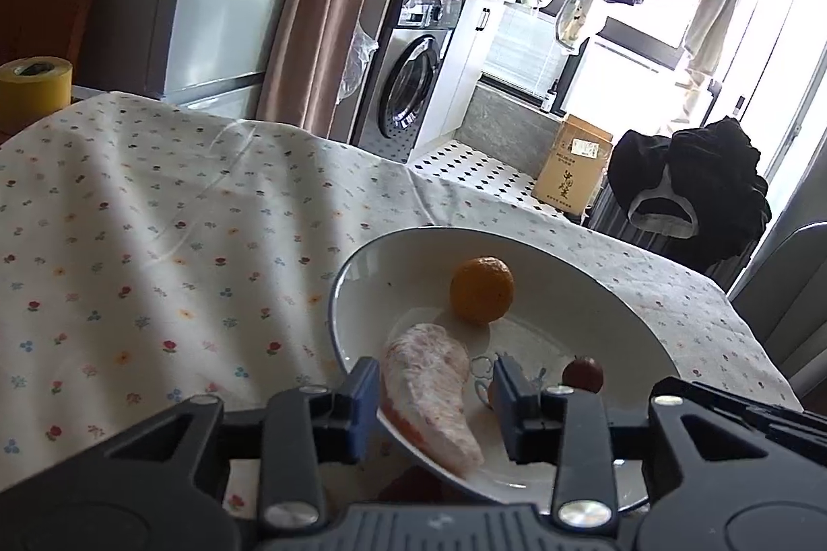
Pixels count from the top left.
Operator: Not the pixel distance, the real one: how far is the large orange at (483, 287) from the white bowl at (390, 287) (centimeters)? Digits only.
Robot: 5.4
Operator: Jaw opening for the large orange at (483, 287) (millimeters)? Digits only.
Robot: 37
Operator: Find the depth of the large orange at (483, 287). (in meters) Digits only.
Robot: 0.288
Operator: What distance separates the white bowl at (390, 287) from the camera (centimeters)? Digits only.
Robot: 27.9
